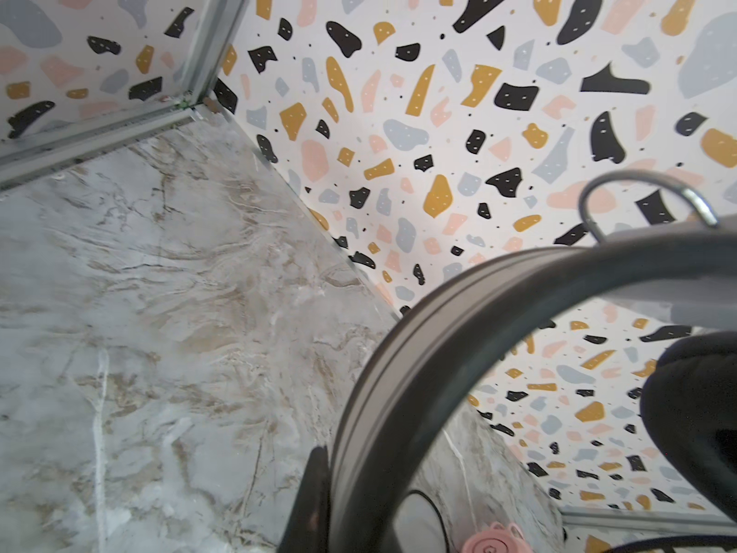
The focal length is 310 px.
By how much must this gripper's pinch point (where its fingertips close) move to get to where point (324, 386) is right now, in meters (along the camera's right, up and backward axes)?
(-0.055, -0.090, -0.333)

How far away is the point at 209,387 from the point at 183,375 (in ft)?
0.096

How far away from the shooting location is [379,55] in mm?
406

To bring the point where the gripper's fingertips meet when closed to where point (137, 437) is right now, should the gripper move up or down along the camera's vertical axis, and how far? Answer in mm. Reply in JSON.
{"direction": "down", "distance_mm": 81}

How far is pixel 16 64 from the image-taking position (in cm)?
27.1

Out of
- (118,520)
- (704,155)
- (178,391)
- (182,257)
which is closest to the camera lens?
(118,520)

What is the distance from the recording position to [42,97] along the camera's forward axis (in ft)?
1.021

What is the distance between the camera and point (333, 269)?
1.732 feet

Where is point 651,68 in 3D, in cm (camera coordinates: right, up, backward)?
(28.2, 19.5, -34.9)

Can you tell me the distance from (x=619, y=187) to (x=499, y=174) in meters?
0.137

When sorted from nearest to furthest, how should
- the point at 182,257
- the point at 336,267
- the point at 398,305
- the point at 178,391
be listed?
the point at 178,391 < the point at 182,257 < the point at 336,267 < the point at 398,305

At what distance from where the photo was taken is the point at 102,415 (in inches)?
9.77

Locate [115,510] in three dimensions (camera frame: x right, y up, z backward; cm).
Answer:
(-21.0, -18.1, -23.1)

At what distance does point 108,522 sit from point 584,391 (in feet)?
2.347

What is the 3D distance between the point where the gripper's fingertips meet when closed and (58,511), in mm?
280

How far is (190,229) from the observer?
37.0cm

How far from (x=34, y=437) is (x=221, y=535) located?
177 mm

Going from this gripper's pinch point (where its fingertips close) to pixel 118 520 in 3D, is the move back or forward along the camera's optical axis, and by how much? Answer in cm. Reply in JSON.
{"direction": "forward", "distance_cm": 13.9}

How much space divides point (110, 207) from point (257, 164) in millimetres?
225

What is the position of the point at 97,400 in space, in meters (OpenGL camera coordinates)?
(-0.239, -0.102, -0.249)

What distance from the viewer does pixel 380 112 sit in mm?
444

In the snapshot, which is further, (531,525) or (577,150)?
(531,525)

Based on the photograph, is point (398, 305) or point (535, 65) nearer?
point (535, 65)

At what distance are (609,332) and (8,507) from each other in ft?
2.371

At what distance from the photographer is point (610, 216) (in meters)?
0.433

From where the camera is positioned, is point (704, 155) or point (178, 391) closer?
point (178, 391)

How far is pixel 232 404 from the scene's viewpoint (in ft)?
1.075
